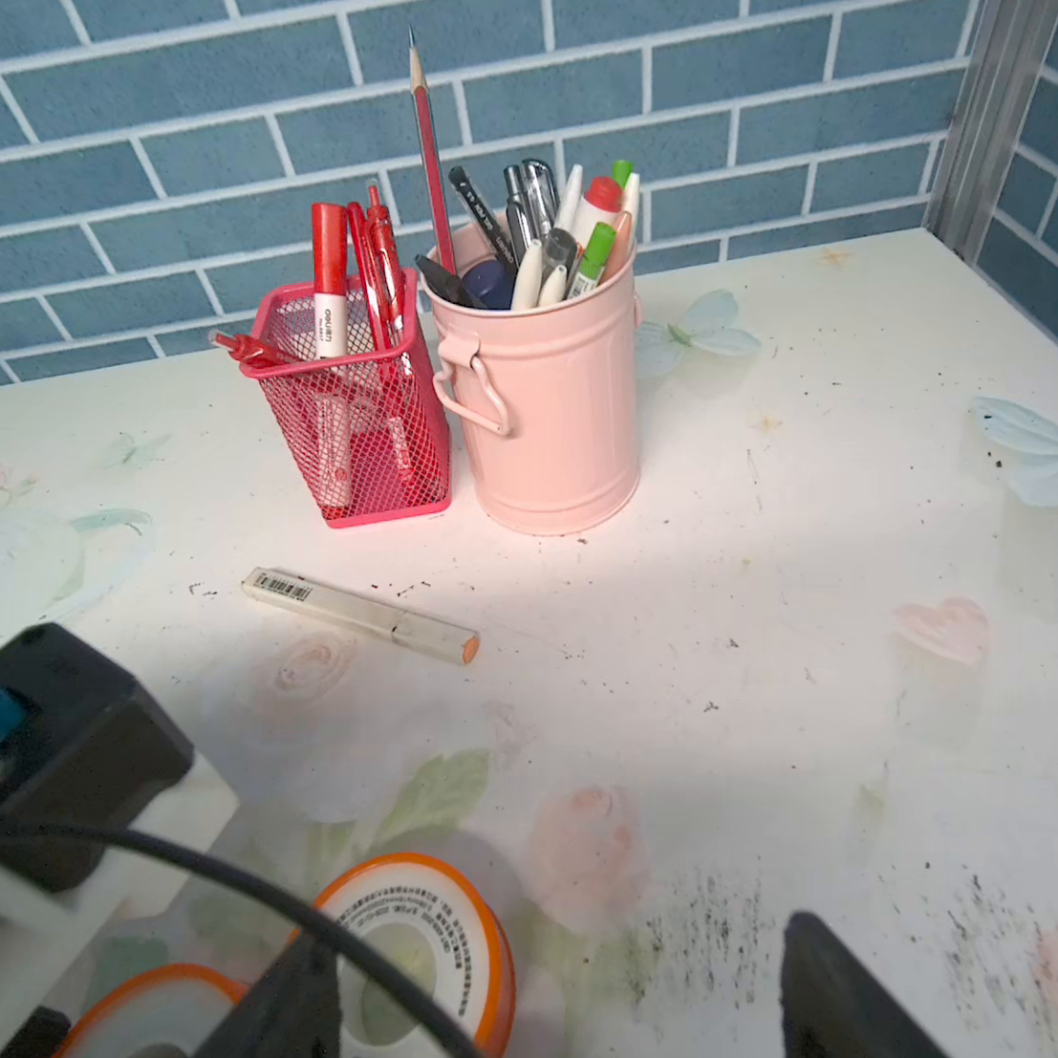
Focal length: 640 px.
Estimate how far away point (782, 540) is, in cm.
32.2
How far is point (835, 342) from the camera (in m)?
0.421
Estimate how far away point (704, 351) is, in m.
0.432
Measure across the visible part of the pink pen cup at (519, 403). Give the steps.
Actual size: about 8.6 cm
Edge pixels: (451, 411), (634, 391)
Size in the image = sqrt((634 - 451)^2 + (411 - 391)^2) = 184 px
